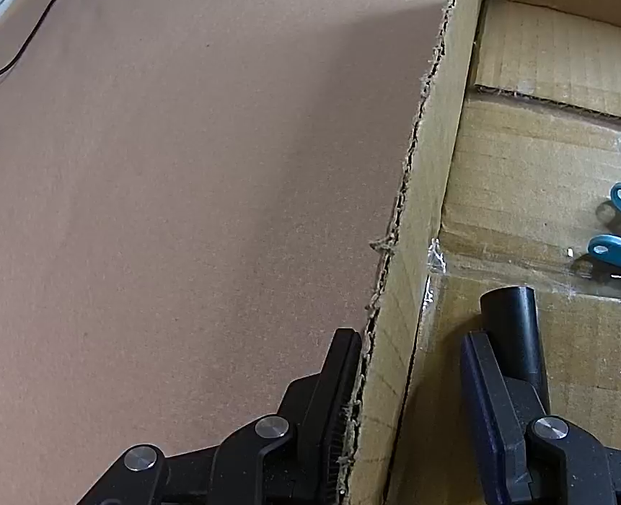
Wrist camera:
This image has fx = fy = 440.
[INFO] point (537,198) range from camera (cm): 14.3
[INFO] point (52,247) z-depth (cm): 18.2
[INFO] measured depth of point (432,78) (cm): 10.0
[INFO] depth of point (270,283) (cm): 15.4
[INFO] point (51,392) camera depth (cm): 15.3
[INFO] point (286,450) depth from viewpoint (cm): 7.9
[INFO] camera range to point (377,149) (cm): 16.9
